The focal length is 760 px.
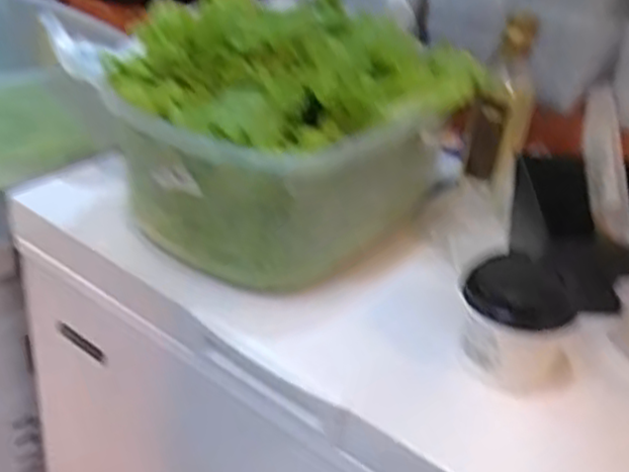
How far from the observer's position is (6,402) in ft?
2.983

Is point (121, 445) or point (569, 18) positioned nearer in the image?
point (569, 18)

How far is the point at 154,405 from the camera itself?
0.981 metres

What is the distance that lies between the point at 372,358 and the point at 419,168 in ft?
0.609

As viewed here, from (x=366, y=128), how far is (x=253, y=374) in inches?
8.81

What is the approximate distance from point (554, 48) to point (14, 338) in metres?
0.718

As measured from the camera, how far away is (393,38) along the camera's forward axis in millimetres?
767

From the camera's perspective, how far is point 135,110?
642mm

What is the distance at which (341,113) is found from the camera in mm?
604

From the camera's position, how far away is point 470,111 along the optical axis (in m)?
0.743

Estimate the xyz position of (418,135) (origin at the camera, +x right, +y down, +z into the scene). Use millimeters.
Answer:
(93, -90, 690)

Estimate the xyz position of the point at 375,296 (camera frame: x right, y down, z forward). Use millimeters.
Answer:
(56, 55, 699)

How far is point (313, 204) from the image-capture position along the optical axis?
0.629 m

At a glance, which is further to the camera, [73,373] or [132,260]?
[73,373]

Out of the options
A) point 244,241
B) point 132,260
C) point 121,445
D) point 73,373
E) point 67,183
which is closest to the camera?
point 244,241

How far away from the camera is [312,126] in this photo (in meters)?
0.611

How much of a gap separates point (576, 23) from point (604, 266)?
14.41 inches

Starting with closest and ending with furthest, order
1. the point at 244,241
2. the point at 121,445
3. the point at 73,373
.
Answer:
the point at 244,241 < the point at 73,373 < the point at 121,445

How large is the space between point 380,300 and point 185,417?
1.377 feet

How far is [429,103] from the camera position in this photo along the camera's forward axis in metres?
0.692

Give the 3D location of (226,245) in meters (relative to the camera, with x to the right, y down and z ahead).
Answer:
(-0.078, 0.008, 0.671)

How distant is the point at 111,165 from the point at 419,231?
34.5 cm

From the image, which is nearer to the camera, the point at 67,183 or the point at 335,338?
the point at 335,338
